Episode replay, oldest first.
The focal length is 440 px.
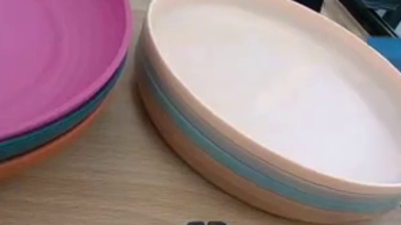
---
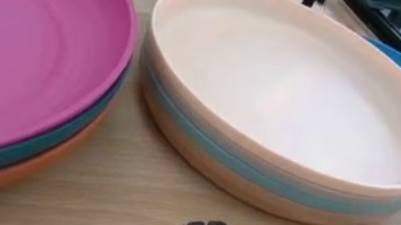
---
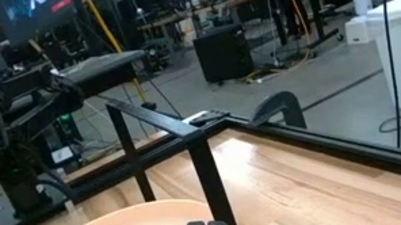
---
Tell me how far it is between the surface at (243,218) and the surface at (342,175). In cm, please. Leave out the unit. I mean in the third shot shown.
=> 12.6
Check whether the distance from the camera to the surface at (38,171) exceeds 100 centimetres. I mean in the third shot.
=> no
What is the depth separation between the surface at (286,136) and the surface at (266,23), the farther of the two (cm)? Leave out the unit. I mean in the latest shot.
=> 427.1
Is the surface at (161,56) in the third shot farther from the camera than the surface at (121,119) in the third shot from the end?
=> yes
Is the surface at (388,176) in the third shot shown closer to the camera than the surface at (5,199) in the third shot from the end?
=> no
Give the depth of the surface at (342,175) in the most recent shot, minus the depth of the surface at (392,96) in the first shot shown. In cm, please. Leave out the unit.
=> 21.0
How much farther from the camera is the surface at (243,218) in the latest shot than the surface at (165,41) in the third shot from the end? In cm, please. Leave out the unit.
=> 21.9
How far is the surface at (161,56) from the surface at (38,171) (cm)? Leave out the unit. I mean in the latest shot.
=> 431.9
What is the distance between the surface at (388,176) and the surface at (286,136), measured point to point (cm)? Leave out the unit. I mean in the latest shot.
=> 19.3
